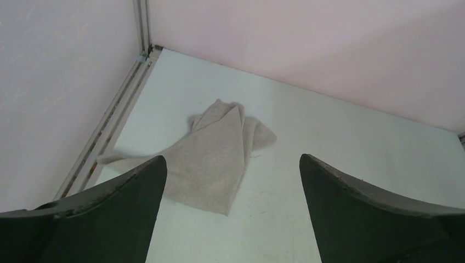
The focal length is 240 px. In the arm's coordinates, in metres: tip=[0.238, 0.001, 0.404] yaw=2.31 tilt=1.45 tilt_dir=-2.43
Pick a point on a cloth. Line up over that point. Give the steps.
Cloth: at (207, 158)
Spot straight below the gripper: (190, 244)
Gap right in the image ≈ 0.024 m
Gap up in the image ≈ 0.194 m
Image right, in the arm's axes = (cos(yaw), sin(yaw)) = (cos(2.31), sin(2.31)) = (-0.674, 0.739)
Image up, in the arm's axes = (-sin(yaw), cos(yaw)) = (-0.739, -0.674)
Move = gap right · image right + gap up · image up = 0.024 · (-0.674, 0.739) + 0.194 · (-0.739, -0.674) = (-0.160, -0.113) m
Goal = tip + move = (0.238, 0.001) + (-0.160, -0.113) = (0.078, -0.112) m
Distance to move = √((-0.160)² + (-0.113)²) = 0.196 m
Lined up already (within 0.02 m)? 0.196 ≥ 0.02, so no
